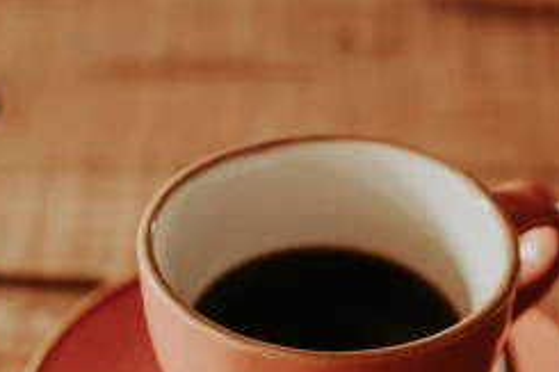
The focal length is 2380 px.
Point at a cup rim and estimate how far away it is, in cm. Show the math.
Position in the image: (311, 350)
Endpoints: (138, 227), (516, 272)
Apparent size = √((516 - 138)² + (272 - 227)²) = 381 px
Actual size ≈ 7.5 cm
Distance = focal length · actual size / apparent size = 2380 · 7.5 / 381 = 46.9 cm
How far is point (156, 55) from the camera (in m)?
0.647
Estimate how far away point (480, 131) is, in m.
0.626
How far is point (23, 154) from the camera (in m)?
0.610
